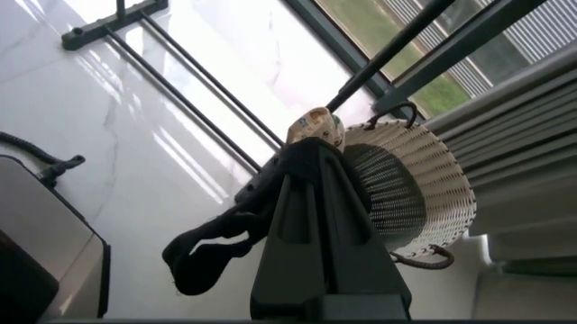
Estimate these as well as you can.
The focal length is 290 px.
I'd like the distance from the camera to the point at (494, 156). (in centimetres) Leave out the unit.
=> 104.2
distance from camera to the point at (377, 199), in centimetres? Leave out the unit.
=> 100.0
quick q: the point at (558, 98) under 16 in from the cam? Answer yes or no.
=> No
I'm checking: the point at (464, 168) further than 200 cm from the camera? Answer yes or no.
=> No
